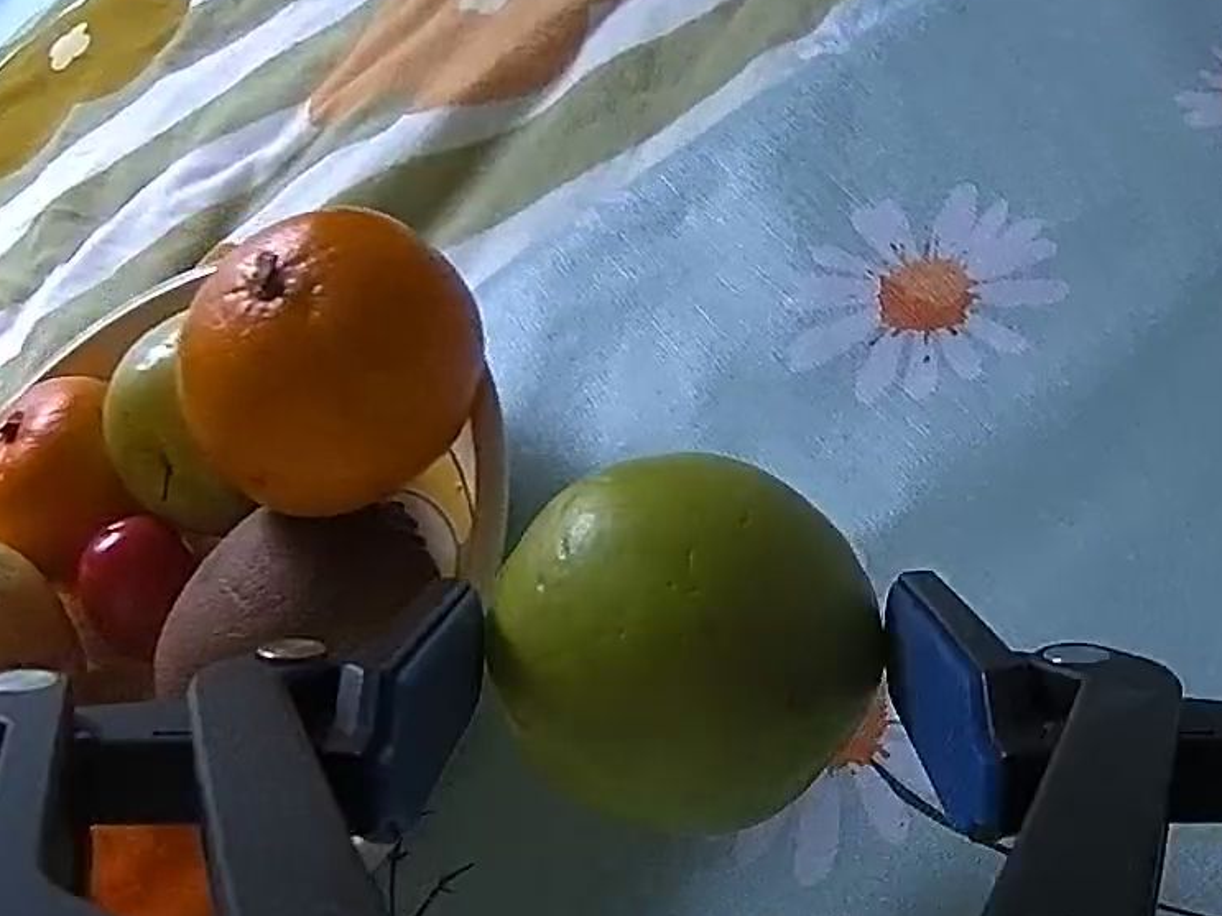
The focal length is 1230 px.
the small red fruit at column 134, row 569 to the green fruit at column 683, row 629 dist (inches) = 6.6
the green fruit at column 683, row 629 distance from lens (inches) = 5.6
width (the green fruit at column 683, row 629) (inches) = 1.9
